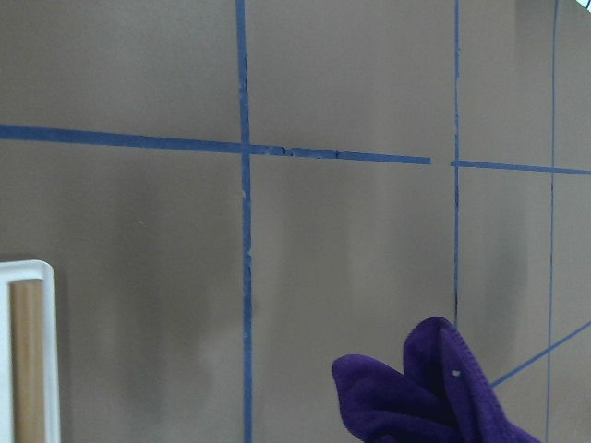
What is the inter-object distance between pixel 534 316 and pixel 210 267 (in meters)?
0.784

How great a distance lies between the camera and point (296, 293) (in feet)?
1.547

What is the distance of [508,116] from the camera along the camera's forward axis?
31.47 inches

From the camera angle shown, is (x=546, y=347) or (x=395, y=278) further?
(x=546, y=347)

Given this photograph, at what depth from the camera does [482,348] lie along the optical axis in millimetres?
755

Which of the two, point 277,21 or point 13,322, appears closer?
point 13,322

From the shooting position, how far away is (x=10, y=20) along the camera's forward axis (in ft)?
0.971

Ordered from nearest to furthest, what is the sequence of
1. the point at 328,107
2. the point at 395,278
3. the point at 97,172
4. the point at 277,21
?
the point at 97,172
the point at 277,21
the point at 328,107
the point at 395,278

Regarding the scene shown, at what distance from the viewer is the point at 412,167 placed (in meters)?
0.606

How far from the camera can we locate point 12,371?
11.75 inches

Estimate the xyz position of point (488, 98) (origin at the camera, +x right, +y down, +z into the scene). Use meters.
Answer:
(0.334, -0.219, 0.747)

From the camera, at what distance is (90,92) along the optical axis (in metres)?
0.331

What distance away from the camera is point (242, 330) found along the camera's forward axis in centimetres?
42.7

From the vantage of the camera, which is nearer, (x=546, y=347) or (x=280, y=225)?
(x=280, y=225)

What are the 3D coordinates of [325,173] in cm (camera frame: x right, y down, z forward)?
(3.4, -5.9, 49.6)

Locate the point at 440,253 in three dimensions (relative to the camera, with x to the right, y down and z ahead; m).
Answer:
(0.222, 0.045, 0.659)

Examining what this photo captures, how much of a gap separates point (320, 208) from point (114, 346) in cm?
25.7

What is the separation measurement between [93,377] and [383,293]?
1.189 ft

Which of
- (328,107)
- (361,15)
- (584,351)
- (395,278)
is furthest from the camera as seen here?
(584,351)

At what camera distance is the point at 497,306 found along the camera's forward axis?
789mm

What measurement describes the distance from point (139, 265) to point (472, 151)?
1.886ft

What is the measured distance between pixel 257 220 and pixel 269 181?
43mm

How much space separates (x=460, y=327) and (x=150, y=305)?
528 mm
